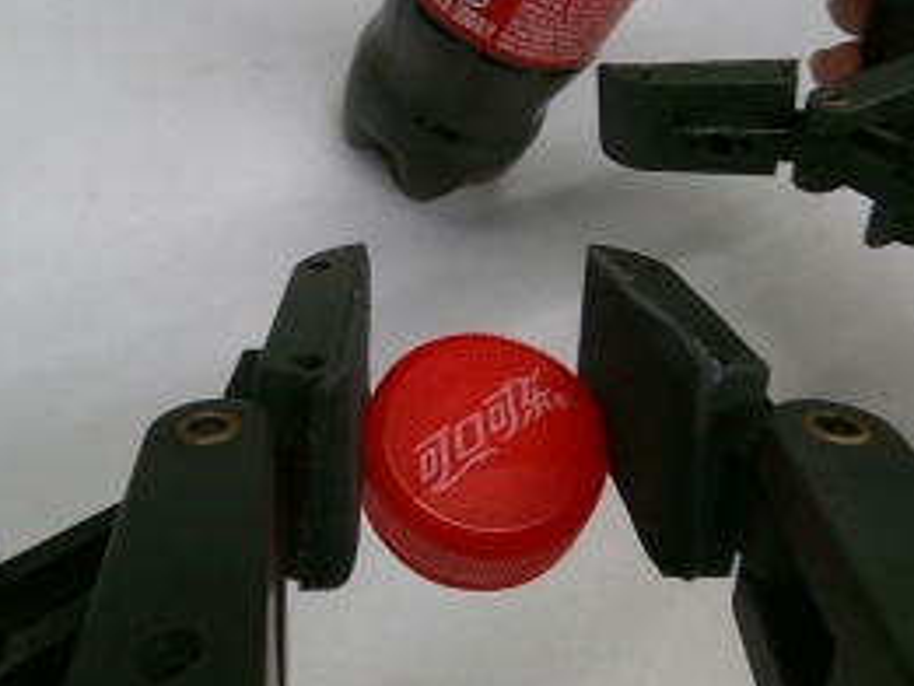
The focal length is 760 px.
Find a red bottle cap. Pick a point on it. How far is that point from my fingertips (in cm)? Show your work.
Where the fingertips would meet: at (488, 355), depth ≈ 11.4 cm
Red bottle cap: at (485, 460), depth ≈ 9.0 cm
Forward = object depth - fingertip depth = 9.0 - 11.4 = -2.4 cm
Right of the fingertips ≈ -0.2 cm
Down from the fingertips ≈ 1.1 cm
Total distance = √(forward² + right² + down²) = √((-2.4)² + (-0.2)² + 1.1²) = 2.6 cm
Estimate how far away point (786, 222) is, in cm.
30.7
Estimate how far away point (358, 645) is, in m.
0.18
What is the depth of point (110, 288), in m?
0.19
